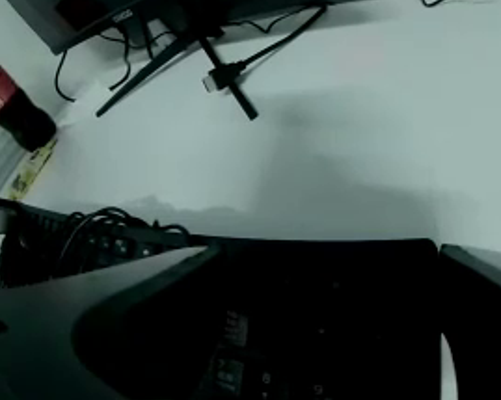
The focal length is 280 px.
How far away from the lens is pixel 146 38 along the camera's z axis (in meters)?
0.379

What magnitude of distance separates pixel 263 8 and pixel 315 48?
0.144 m

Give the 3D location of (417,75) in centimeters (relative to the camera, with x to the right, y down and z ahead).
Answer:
(11.8, -8.5, 16.3)

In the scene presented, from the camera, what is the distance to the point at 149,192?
258 millimetres

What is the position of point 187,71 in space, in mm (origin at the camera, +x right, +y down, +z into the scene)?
(-90, -163, 353)

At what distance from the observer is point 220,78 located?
241 millimetres

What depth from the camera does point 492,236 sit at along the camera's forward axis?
10.5 centimetres

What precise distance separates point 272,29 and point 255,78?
0.102 meters

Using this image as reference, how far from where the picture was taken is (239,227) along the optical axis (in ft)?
0.618

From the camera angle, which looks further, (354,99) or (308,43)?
(308,43)

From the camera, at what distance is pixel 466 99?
0.135m

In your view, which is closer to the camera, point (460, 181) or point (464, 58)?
point (460, 181)

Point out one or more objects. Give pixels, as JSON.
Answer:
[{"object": "keyboard", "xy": [285, 393]}]

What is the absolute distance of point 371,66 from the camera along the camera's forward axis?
0.192m

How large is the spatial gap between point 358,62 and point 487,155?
0.436 feet

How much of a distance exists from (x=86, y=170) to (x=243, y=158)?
243 millimetres

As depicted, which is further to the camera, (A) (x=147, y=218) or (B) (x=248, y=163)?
(A) (x=147, y=218)

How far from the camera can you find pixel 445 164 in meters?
0.130
